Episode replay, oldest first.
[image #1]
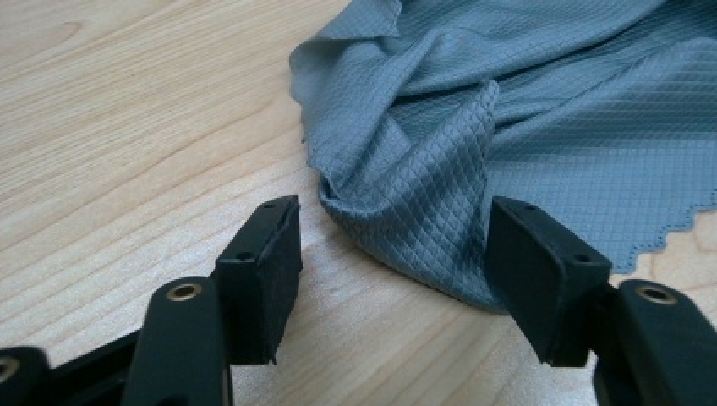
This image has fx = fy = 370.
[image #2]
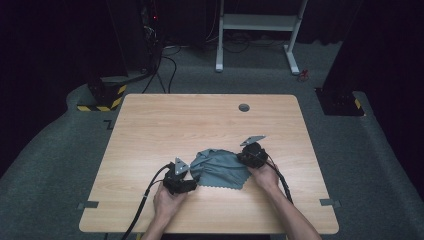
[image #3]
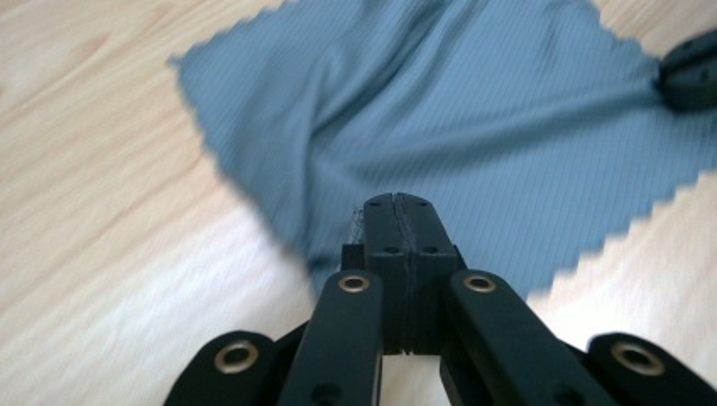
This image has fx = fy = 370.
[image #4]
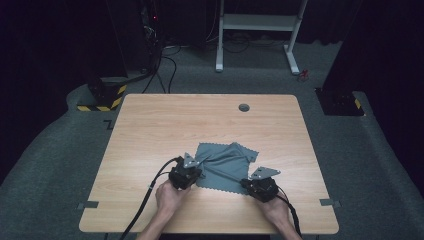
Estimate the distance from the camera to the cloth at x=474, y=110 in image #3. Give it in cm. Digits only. 16.4
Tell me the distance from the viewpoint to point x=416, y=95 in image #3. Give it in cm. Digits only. 16.7
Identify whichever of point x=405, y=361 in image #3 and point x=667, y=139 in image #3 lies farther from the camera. point x=667, y=139 in image #3
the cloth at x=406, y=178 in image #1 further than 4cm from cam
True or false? true
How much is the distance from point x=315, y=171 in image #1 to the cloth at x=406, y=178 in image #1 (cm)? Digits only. 4.8
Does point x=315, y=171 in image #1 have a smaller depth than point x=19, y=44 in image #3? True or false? true
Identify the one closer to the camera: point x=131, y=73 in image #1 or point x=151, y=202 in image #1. point x=151, y=202 in image #1
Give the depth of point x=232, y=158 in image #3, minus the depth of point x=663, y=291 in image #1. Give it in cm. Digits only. 9.1
